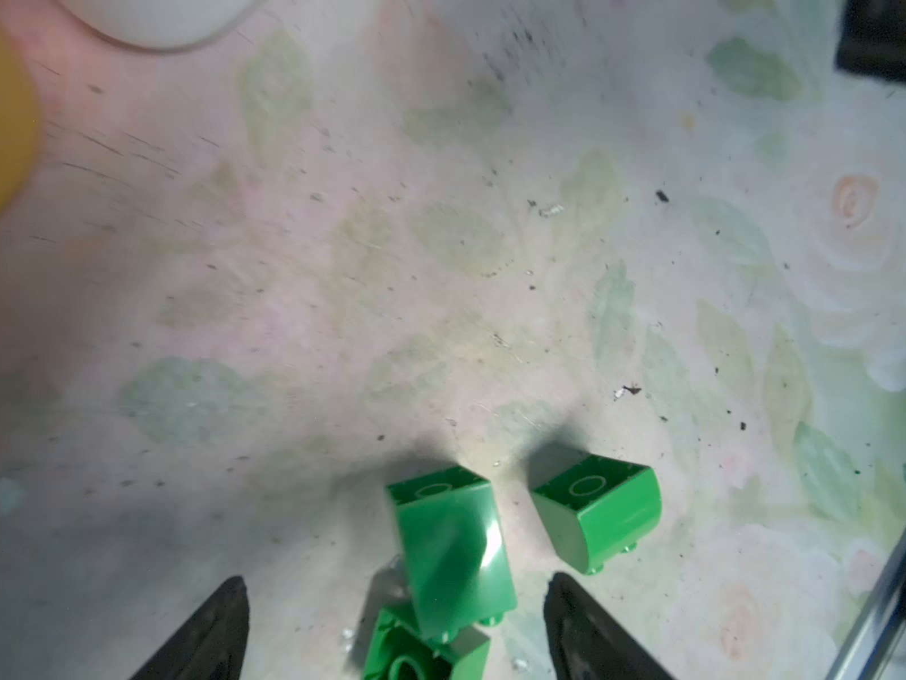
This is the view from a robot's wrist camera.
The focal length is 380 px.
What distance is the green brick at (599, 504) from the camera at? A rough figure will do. about 5 inches
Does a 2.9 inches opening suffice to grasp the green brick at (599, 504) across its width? yep
